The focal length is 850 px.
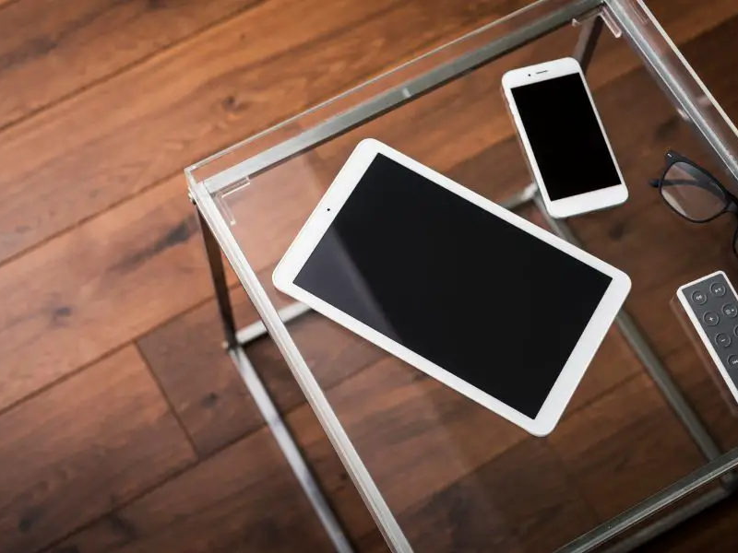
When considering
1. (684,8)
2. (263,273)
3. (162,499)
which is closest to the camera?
(263,273)

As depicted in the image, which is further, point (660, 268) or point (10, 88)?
point (10, 88)

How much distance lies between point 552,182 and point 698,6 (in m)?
0.66

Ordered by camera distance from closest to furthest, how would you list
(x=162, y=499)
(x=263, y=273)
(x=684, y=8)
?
1. (x=263, y=273)
2. (x=162, y=499)
3. (x=684, y=8)

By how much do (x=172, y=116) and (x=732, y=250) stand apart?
2.57ft

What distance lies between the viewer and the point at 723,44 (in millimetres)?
1355

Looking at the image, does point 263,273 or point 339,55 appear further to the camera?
point 339,55

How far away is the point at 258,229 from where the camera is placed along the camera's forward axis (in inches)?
32.9

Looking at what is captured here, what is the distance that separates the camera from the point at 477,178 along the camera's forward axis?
35.3 inches

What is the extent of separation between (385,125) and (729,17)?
767mm

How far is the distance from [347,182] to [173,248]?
1.41ft

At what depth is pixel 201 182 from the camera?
2.77 ft

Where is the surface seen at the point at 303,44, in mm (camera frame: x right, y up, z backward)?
(-101, 355, -1295)

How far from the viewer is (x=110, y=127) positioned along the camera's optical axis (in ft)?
4.07

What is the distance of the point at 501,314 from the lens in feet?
2.76

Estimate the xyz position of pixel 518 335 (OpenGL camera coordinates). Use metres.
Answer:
(0.15, -0.06, -0.83)

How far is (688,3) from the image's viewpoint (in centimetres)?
137

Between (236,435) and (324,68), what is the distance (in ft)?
1.85

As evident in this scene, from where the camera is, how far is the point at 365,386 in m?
0.83

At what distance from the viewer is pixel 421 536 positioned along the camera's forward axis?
0.80 m

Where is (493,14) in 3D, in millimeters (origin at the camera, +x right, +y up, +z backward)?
(193, 409, -1333)

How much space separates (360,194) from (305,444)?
1.45ft

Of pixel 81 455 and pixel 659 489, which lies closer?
pixel 659 489
